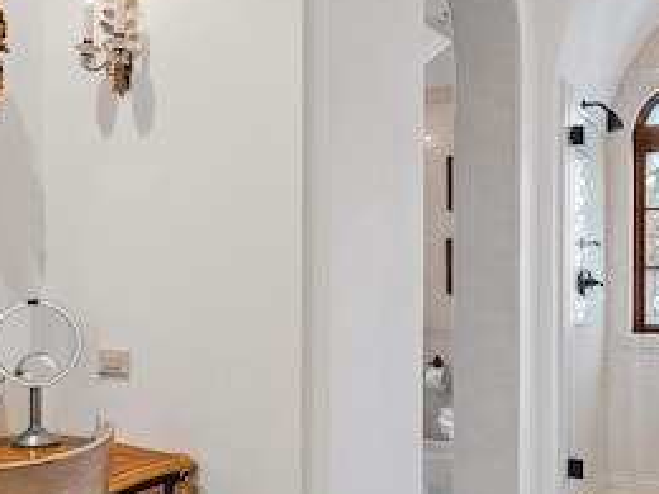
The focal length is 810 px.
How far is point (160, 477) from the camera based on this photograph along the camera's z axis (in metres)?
2.02

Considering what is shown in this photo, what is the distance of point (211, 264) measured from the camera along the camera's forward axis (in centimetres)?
215

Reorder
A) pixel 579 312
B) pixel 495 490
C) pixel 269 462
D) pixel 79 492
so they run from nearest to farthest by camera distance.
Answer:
1. pixel 79 492
2. pixel 269 462
3. pixel 495 490
4. pixel 579 312

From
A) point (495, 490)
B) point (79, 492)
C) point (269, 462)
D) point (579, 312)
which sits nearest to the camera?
point (79, 492)

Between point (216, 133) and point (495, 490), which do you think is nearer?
point (216, 133)

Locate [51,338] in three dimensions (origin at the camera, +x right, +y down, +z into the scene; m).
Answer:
(-0.87, 0.29, 2.49)

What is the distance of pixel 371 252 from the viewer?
2.21 metres

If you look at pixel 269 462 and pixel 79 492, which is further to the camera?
pixel 269 462

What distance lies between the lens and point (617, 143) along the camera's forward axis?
4722 millimetres

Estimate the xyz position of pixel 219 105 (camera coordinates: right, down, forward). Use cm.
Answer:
(-29, -37, 215)

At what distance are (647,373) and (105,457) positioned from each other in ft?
12.4

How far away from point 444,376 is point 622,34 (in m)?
2.15

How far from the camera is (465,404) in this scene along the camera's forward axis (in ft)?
11.4

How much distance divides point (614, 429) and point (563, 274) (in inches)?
47.7

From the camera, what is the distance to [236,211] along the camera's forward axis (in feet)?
6.91

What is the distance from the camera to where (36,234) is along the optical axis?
251 centimetres

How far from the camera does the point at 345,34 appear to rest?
6.89 feet

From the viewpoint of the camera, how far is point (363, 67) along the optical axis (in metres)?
2.19

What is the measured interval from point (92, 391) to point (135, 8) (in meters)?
1.11

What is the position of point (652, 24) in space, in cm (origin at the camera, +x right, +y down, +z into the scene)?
(179, -123, 463)

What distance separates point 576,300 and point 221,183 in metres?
2.41

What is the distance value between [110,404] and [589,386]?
277 centimetres
